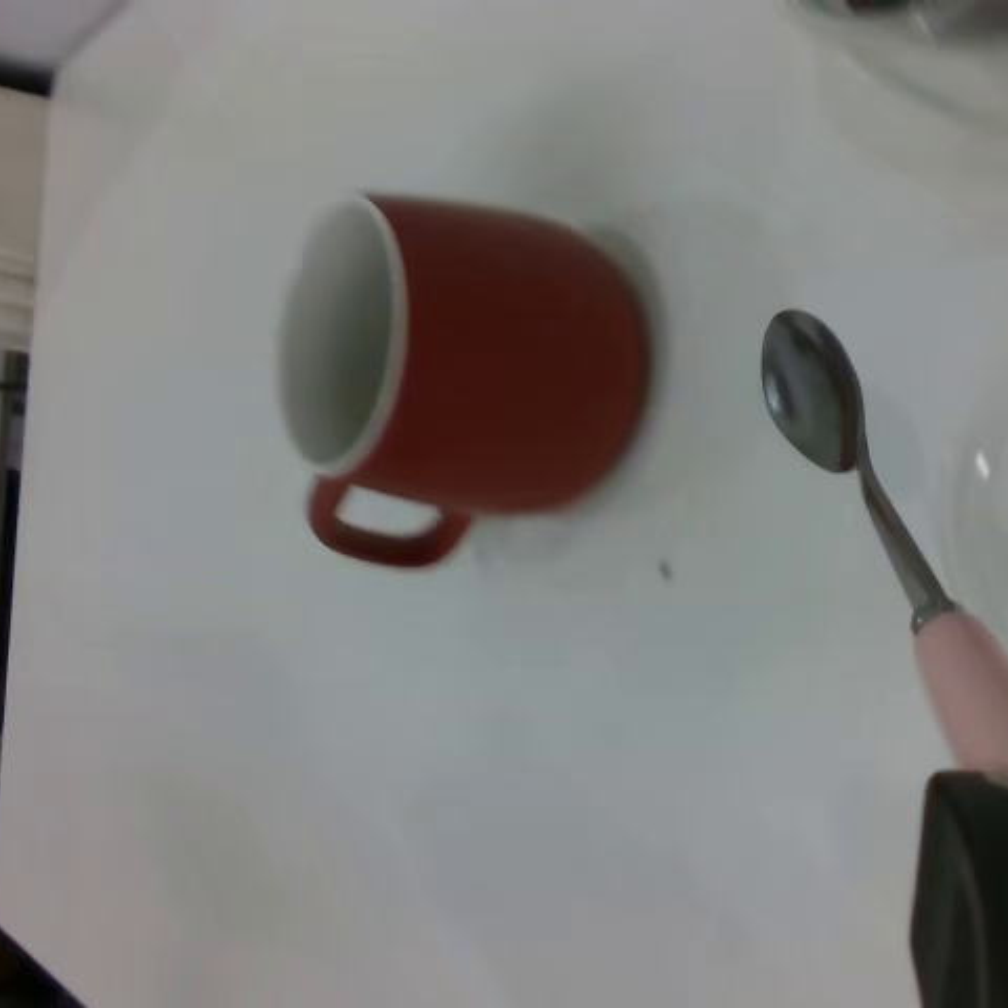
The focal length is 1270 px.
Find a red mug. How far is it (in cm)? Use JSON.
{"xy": [467, 351], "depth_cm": 33.9}
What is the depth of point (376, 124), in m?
0.525
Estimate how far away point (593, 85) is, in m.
0.413
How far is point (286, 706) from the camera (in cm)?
56.2
